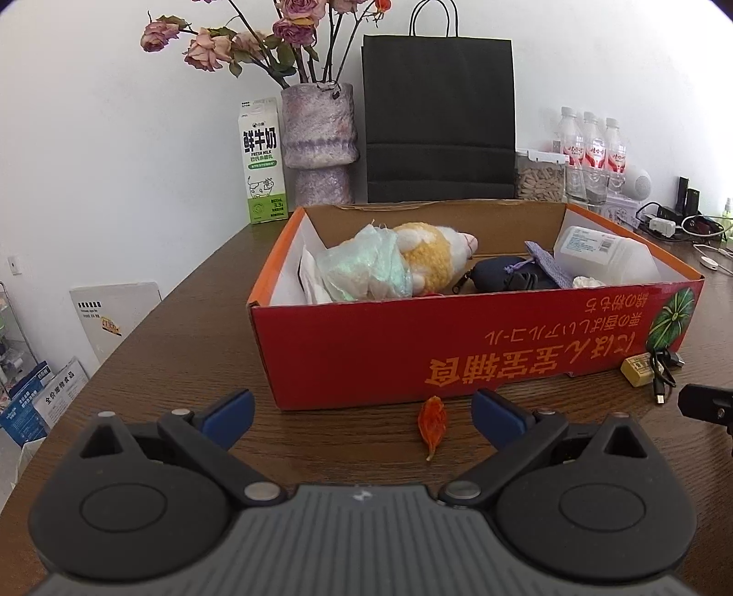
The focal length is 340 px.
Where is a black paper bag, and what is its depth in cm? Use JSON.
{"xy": [439, 98], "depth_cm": 47.0}
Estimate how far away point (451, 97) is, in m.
0.467
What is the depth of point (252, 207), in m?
0.580
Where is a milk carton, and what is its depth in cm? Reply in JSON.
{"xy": [258, 125], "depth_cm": 51.5}
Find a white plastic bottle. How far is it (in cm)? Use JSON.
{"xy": [612, 259], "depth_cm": 19.9}
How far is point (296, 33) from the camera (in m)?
0.363
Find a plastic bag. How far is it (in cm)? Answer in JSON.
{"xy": [367, 267], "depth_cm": 20.4}
